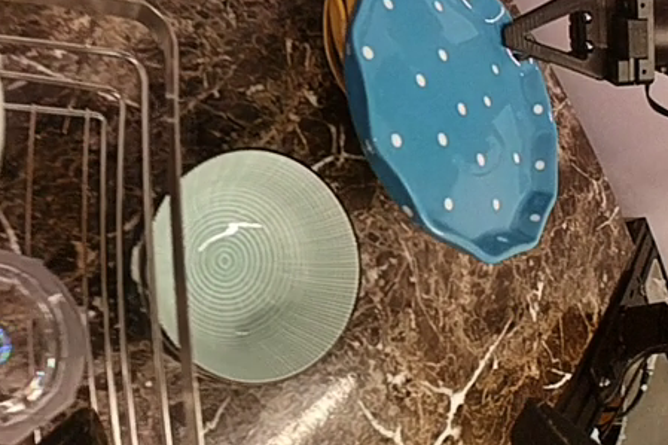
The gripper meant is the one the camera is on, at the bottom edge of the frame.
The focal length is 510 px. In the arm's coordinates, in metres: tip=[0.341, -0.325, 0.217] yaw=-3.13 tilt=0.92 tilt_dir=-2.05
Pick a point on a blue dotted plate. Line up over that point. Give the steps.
Blue dotted plate: at (453, 121)
Going straight down, the gripper lands at: (117, 377)
Gap right in the image ≈ 0.164 m
Gap up in the image ≈ 0.147 m
Image right, in the arm's axes = (cos(yaw), sin(yaw)) = (cos(-3.13), sin(-3.13)) = (-1.000, -0.012)
Image up, in the arm's axes = (-sin(yaw), cos(yaw)) = (0.012, -1.000)
Move = gap right × image right + gap up × image up = 0.164 × (-1.000, -0.012) + 0.147 × (0.012, -1.000) = (-0.162, -0.149) m
Goal = tip + move = (0.341, -0.325) + (-0.162, -0.149) = (0.179, -0.474) m
Length of the move = √((-0.162)² + (-0.149)²) = 0.220 m
Lined up already (within 0.02 m)? 0.220 ≥ 0.02, so no
